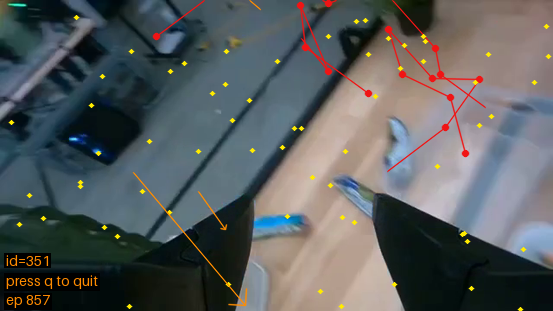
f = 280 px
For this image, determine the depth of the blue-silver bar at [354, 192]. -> Around 17.4 in.
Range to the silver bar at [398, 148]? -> Around 17.9 in.
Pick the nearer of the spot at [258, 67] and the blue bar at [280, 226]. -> The blue bar at [280, 226].
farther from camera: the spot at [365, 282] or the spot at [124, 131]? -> The spot at [124, 131].
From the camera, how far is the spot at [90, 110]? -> Around 90.7 in.
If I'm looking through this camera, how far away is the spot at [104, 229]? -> Around 11.1 in.
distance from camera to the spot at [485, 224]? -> Around 14.3 in.
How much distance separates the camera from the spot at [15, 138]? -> Around 96.5 in.
